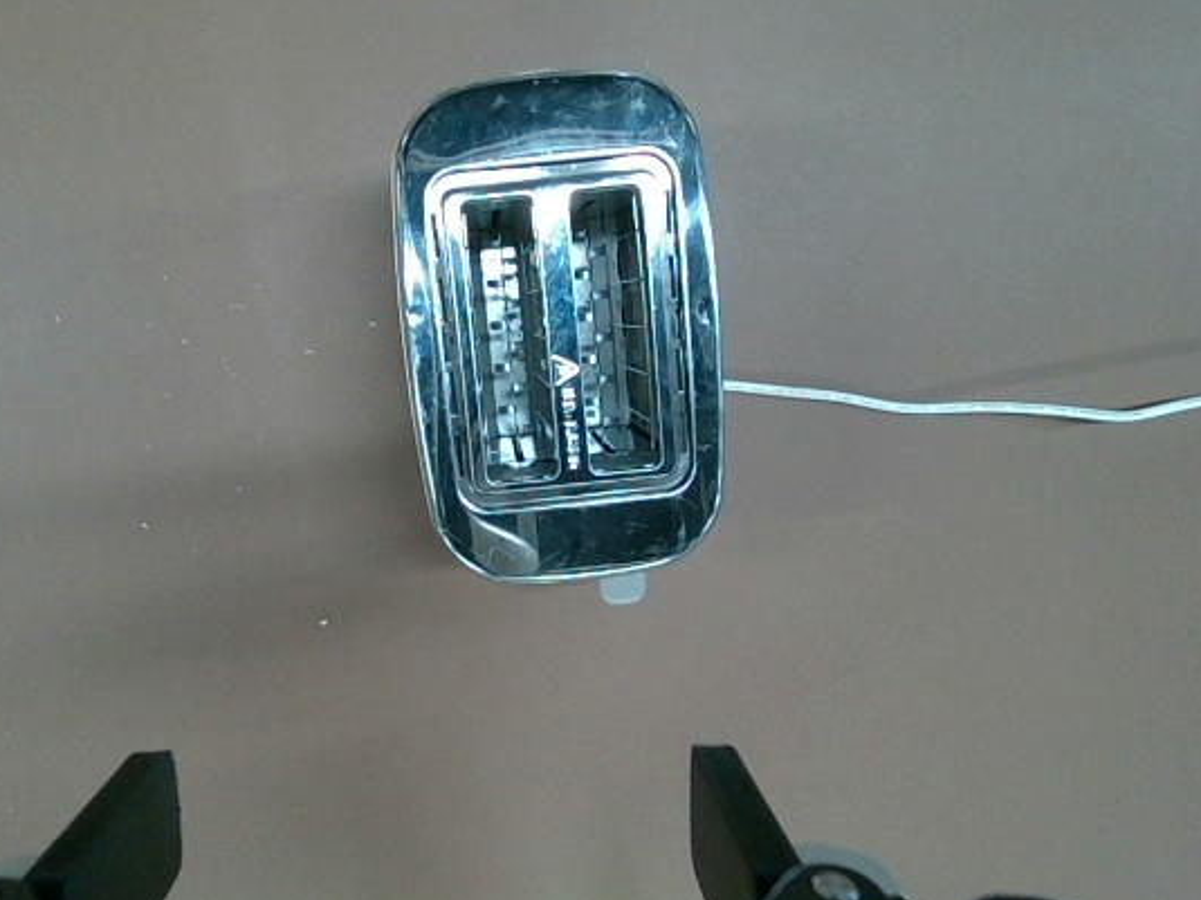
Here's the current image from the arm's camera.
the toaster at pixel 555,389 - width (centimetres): 15.5
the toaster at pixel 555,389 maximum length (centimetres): 24.9
